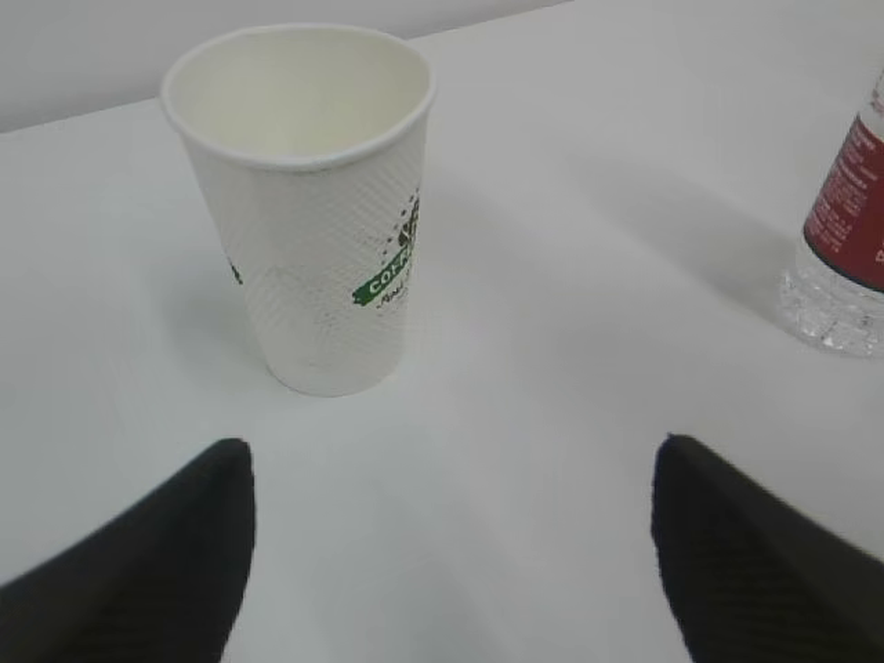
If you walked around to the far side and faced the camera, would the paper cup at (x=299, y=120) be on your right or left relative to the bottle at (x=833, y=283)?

right

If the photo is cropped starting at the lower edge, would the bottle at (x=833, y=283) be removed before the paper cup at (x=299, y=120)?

yes

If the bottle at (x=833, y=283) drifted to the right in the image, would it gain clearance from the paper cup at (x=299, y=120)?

yes

